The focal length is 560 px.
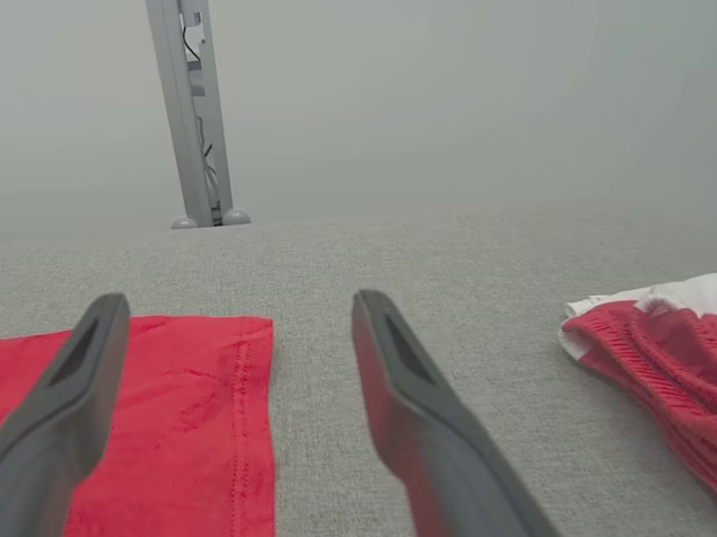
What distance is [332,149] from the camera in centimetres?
76.9

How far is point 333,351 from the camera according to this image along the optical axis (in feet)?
1.051

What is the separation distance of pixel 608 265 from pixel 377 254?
0.149 meters

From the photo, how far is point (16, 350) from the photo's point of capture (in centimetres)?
29.3

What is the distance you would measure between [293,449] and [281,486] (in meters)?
0.020

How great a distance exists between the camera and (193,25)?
664mm

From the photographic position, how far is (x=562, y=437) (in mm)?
280

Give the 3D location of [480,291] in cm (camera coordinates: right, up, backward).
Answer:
(7.4, -1.4, -37.9)

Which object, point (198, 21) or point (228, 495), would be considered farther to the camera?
point (198, 21)

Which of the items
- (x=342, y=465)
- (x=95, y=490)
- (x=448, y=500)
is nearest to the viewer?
(x=448, y=500)

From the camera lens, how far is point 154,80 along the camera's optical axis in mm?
680

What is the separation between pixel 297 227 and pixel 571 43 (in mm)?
478

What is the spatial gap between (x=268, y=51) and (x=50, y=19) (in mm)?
276

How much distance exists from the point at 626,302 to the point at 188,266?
274 millimetres

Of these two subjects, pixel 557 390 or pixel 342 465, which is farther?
pixel 557 390

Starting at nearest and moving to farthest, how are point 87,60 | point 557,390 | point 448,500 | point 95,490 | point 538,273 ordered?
point 448,500
point 95,490
point 557,390
point 538,273
point 87,60

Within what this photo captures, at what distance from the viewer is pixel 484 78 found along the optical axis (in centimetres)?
74.8

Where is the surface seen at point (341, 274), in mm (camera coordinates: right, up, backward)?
(-13, -4, -394)

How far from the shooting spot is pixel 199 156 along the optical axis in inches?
29.24

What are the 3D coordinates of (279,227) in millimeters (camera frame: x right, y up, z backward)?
(-66, 35, -462)

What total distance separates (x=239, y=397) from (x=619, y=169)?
71.6 cm

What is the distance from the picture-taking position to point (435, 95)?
0.750 m

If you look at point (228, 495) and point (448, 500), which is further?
point (228, 495)
